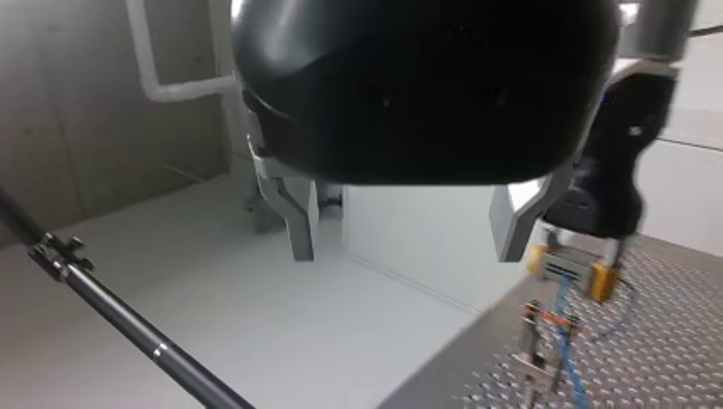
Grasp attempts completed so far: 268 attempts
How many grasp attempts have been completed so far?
So far, 268 grasp attempts have been completed.
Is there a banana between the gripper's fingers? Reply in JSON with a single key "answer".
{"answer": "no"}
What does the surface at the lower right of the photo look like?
It is a grey metallic surface covered in a regular pattern of small dots or holes.
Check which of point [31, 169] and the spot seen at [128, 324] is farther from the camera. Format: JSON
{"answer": "point [31, 169]"}
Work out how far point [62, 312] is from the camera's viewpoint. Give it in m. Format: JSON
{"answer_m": 1.78}
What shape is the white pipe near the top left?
Bent, like an elbow
